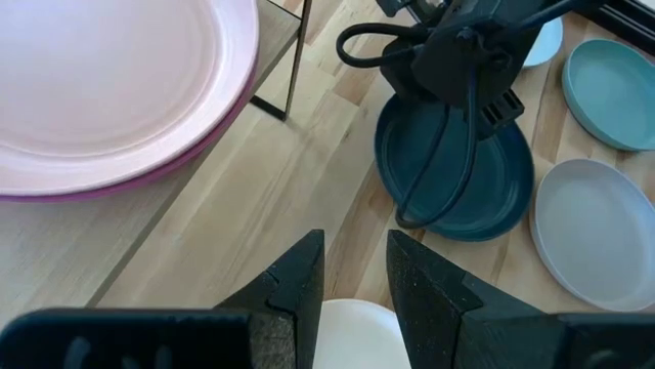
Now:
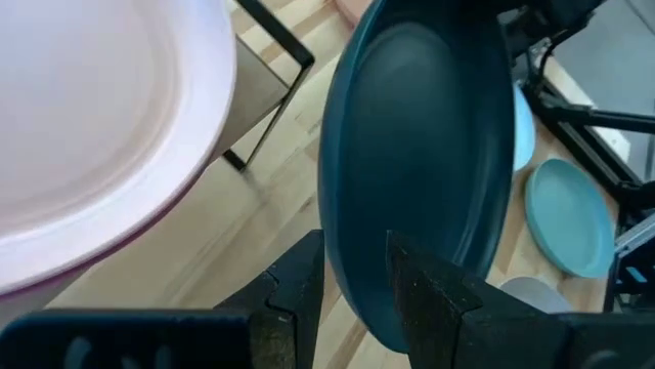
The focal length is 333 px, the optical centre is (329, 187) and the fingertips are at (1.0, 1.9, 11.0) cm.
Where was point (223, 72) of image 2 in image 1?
[247, 18]
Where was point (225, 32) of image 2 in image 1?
out of view
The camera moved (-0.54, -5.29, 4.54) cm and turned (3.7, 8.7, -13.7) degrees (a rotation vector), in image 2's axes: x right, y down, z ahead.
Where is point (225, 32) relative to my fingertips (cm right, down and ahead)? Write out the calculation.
Match in image 1: out of view, so can't triangulate
Estimated depth ~ 15.3 cm
Right of the camera = (x - centre x) * depth / focal length = (225 - 329) * 15.3 / 333 = -4.8 cm
Down from the camera = (y - centre y) * depth / focal length = (32 - 187) * 15.3 / 333 = -7.1 cm
From the fingertips = (right, down, depth) - fingertips = (-4.8, -7.1, 15.3) - (1.0, 1.9, 11.0) = (-5.8, -9.0, 4.3) cm
Between the fingers? no
